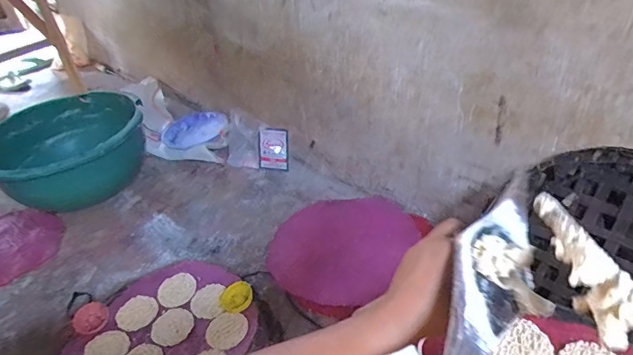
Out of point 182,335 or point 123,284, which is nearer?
point 182,335

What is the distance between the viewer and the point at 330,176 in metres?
1.22

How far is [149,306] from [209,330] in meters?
0.15

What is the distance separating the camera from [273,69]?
1.23m

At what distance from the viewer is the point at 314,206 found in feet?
3.77

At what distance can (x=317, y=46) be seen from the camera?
1.04 metres

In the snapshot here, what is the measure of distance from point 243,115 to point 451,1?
0.79 metres

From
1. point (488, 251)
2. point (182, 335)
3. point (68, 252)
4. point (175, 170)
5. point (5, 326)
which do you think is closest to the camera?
point (488, 251)

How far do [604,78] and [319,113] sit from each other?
2.197 feet

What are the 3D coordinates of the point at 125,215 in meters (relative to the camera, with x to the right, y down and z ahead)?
(-0.529, 0.106, 1.185)

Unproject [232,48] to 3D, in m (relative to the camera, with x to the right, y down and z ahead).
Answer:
(-0.257, -0.394, 1.301)

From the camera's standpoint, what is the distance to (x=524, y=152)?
2.588 ft

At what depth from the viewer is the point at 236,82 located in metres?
1.39

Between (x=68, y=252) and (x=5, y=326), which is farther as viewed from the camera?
(x=68, y=252)

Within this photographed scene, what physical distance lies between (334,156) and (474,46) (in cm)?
52.0

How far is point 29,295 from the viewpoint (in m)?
0.95

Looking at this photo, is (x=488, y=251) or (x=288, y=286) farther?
(x=288, y=286)

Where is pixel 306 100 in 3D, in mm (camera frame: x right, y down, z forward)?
(-28, -211, 1165)

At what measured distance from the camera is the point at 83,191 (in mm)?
1233

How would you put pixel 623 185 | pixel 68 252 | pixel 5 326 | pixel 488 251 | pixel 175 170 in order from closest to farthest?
pixel 488 251, pixel 623 185, pixel 5 326, pixel 68 252, pixel 175 170

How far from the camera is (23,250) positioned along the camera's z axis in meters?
1.06

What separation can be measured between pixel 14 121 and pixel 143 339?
865 millimetres

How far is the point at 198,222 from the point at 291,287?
1.177 ft
